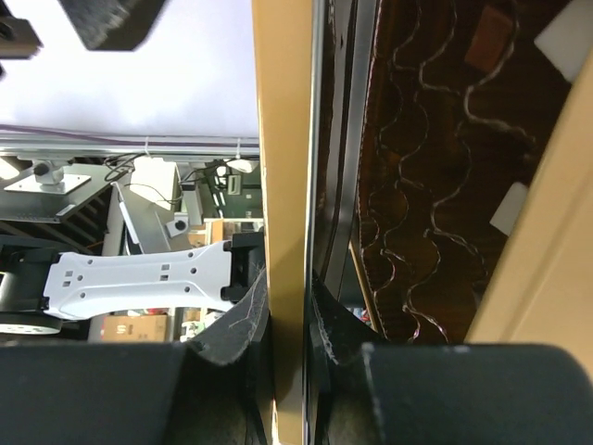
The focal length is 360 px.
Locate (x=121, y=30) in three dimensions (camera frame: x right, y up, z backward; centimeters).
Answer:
(-5.4, 6.0, -11.2)

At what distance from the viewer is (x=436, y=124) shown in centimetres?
16.4

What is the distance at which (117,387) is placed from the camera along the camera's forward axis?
0.104 feet

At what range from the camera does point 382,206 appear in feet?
0.763

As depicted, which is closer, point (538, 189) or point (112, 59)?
point (538, 189)

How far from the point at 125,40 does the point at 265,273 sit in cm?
9.2

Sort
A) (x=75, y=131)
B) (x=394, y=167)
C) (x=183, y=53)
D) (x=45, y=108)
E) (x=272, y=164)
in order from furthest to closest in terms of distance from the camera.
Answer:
1. (x=75, y=131)
2. (x=45, y=108)
3. (x=183, y=53)
4. (x=394, y=167)
5. (x=272, y=164)

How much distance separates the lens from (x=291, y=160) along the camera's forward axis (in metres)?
0.070

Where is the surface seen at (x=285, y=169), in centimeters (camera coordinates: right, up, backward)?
(-0.2, 1.1, -7.1)

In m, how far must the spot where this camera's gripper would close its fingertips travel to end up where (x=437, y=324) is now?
0.071

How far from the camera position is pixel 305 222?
7.8cm

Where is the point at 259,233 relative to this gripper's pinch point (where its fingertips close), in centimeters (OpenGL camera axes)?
(-3.1, 1.1, -19.7)

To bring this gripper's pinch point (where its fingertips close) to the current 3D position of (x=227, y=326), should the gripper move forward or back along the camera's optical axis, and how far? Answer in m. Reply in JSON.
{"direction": "back", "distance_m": 0.064}

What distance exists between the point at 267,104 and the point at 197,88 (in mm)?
557

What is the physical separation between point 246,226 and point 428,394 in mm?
3952

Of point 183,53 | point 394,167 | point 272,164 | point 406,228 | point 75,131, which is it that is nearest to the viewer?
point 272,164

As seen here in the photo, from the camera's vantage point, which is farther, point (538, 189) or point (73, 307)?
point (73, 307)

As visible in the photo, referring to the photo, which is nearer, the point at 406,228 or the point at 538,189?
the point at 538,189

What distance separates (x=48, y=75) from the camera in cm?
53.7

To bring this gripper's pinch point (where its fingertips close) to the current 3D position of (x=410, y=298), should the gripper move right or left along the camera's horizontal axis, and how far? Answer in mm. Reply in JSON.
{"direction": "right", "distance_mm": 55}

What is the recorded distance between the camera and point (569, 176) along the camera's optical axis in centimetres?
8.1

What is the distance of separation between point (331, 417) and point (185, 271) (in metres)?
0.307

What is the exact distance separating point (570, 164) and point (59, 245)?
1.446 feet

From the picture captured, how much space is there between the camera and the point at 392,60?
191 millimetres

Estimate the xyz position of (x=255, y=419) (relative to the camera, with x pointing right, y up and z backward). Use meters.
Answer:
(-0.007, -0.036, -0.066)

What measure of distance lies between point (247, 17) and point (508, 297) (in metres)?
0.457

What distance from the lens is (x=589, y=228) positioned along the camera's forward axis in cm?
8.8
